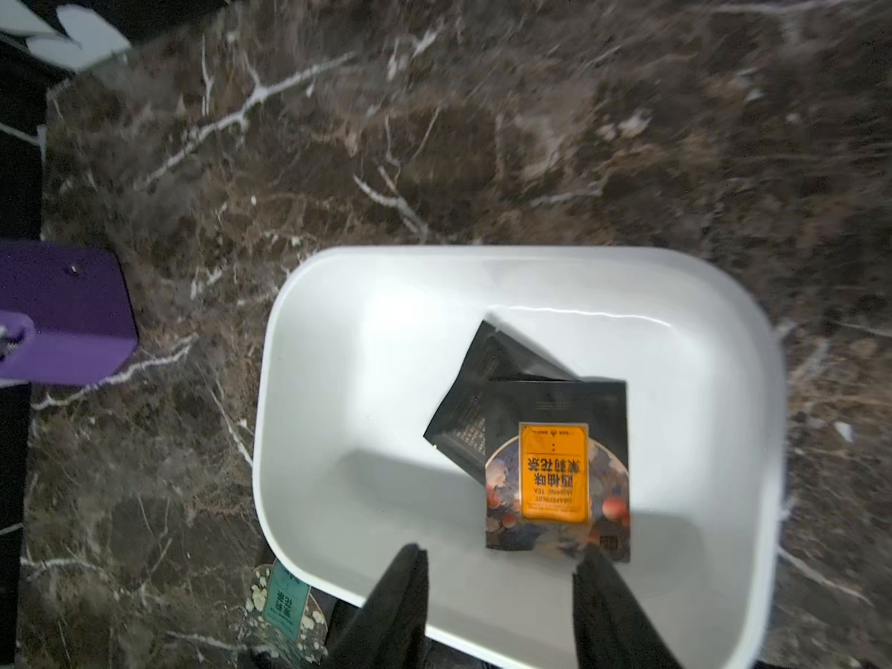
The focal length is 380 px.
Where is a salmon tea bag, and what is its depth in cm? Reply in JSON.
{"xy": [558, 479], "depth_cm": 19.8}
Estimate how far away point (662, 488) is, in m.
0.191
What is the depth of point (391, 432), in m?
0.249
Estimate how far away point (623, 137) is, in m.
0.210
